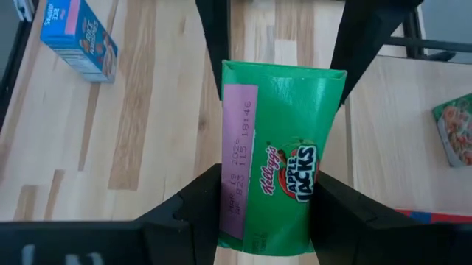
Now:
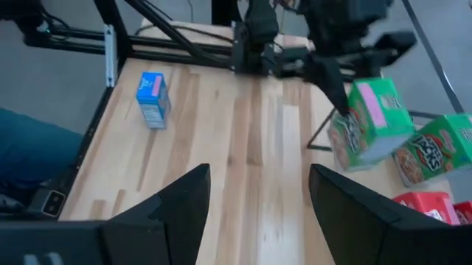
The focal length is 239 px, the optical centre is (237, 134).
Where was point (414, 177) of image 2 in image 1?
[471, 156]
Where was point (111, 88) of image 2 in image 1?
[28, 24]
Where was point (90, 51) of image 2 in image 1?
out of view
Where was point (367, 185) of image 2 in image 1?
[394, 166]
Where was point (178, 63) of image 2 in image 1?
out of view
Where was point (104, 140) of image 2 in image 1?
[27, 102]
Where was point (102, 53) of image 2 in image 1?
out of view
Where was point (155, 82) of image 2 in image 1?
[71, 10]
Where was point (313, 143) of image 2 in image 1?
hidden
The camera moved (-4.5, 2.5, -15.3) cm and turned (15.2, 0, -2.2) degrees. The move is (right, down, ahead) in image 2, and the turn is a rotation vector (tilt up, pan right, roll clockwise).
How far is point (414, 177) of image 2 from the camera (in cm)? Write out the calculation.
Same point in image 1: (471, 156)
Lens distortion: small
Without the rotation = (471, 156) rotated by (-15.2, 0, 2.2) degrees = (485, 233)
Disparity in x = 485 - 414 = 71 px
Pixels from centre = 485 - 237 = 248 px
Depth = (focal length * move right - pixels from centre * move ahead) / disparity = (239 * (-4.5) - 248 * (-15.3)) / 71 = (-1075.5 - (-3794.4)) / 71 = 2718.9 / 71 = 38.3 cm
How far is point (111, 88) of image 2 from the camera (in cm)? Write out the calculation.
Same point in image 1: (28, 24)
Lens distortion: small
Without the rotation = (28, 24) rotated by (-15.2, 0, 2.2) degrees = (48, 87)
Disparity in x = 48 - 111 = -63 px
Pixels from centre = 48 - 237 = -189 px
Depth = (focal length * move right - pixels from centre * move ahead) / disparity = (239 * (-4.5) - (-189) * (-15.3)) / (-63) = (-1075.5 - 2891.7) / (-63) = -3967.2 / (-63) = 63.0 cm
